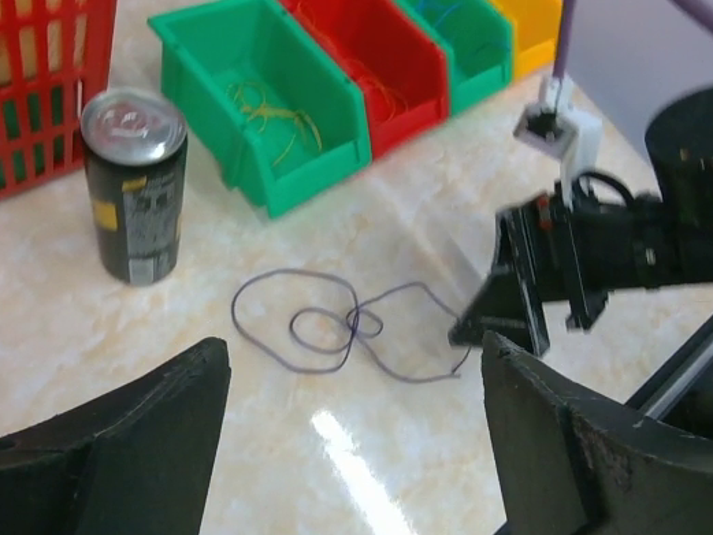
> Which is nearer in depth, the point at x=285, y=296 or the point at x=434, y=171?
The point at x=285, y=296.
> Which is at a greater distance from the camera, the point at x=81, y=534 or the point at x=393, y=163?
The point at x=393, y=163.
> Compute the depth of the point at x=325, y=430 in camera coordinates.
39.8 centimetres.
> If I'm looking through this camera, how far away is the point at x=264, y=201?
45.9 centimetres.
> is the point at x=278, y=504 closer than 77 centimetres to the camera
Yes.
